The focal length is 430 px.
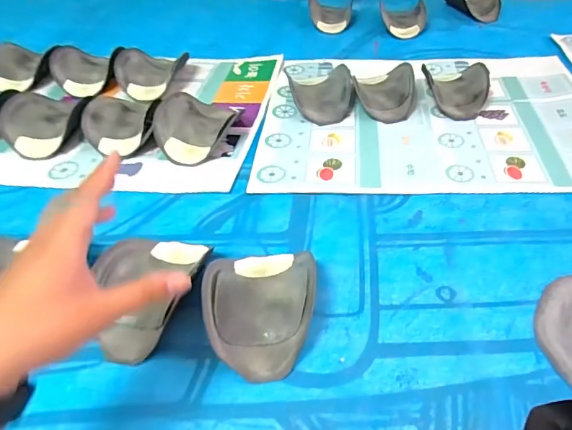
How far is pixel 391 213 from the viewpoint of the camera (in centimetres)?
54.5

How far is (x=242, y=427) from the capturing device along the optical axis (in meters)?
0.380

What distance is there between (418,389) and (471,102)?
51.3cm

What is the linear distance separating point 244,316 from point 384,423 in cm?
16.7

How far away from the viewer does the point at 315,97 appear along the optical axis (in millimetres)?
751

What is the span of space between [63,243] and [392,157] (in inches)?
17.84

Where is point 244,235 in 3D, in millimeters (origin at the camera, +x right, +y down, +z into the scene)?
(-46, 25, 549)

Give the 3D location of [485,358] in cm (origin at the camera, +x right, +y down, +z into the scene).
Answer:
(18.8, 13.6, 38.2)

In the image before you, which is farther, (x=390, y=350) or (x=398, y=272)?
(x=398, y=272)

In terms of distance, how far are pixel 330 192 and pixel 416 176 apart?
122 mm

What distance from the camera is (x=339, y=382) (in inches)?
15.46

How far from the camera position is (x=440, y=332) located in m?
0.410

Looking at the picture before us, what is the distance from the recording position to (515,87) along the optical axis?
29.23 inches

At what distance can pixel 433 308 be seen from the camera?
1.422 feet

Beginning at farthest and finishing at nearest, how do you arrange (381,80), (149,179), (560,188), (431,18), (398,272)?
(431,18) > (381,80) > (149,179) > (560,188) > (398,272)

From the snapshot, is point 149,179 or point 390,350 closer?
point 390,350

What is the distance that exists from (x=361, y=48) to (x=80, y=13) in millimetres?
745

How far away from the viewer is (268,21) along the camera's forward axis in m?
1.087

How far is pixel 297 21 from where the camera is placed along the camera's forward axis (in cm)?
106.1

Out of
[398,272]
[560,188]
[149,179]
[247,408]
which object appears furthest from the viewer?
[149,179]

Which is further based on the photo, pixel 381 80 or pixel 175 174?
pixel 381 80

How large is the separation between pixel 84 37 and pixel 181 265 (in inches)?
30.55

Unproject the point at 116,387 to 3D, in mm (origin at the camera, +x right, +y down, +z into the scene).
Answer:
(-150, 158, 425)
